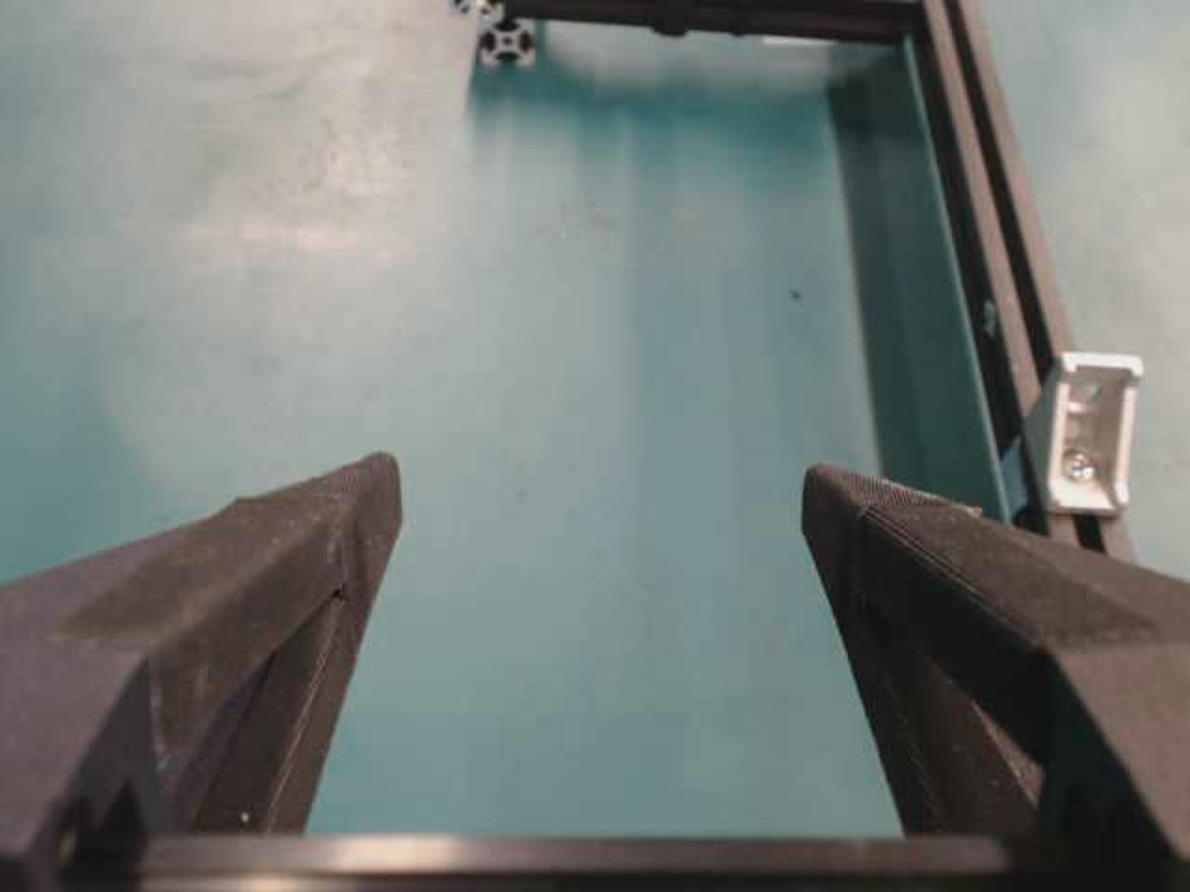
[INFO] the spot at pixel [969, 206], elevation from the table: 0.03 metres
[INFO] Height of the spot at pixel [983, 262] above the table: 0.04 metres
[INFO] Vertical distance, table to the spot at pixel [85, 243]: 0.00 metres
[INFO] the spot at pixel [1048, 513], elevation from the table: 0.04 metres
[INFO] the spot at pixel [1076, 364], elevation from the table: 0.06 metres
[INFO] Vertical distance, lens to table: 0.27 metres
